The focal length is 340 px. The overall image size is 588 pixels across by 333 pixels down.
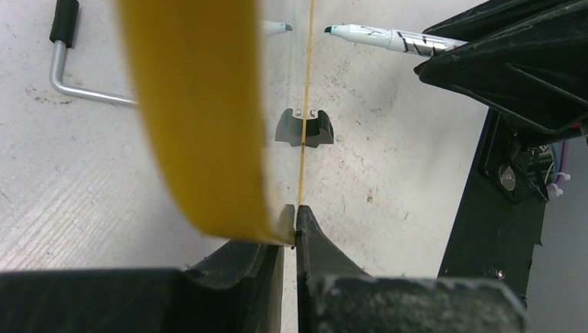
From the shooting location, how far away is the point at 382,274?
10.23 inches

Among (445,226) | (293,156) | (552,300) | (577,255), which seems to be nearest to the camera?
(293,156)

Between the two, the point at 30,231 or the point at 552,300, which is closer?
the point at 30,231

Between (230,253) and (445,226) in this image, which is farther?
(445,226)

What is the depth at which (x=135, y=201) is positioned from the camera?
18.7 centimetres

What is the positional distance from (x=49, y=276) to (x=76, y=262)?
6.41 inches

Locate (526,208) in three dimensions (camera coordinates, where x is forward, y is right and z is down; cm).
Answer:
(37.7, 26.9, 4.9)

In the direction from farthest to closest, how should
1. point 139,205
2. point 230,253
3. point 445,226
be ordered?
point 445,226, point 139,205, point 230,253

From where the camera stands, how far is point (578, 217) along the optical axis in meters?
0.435

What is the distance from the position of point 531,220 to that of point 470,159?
4.66 inches

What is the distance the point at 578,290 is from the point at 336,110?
399mm

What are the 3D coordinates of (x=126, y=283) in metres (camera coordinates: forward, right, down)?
(0.034, -0.017, 0.012)

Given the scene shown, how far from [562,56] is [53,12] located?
0.841 ft

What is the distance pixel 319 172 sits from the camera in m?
0.250

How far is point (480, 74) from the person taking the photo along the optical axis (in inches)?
6.34

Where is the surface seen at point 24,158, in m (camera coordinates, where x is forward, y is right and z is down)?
(0.167, -0.134, -0.004)

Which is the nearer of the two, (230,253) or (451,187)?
(230,253)

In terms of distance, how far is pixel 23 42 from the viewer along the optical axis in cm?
17.7

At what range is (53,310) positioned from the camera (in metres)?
0.032

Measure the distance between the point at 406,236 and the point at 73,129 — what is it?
9.81 inches

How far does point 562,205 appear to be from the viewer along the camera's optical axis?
42.1cm

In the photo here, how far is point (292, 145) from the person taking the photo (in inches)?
9.52

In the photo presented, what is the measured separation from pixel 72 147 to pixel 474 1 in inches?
17.83
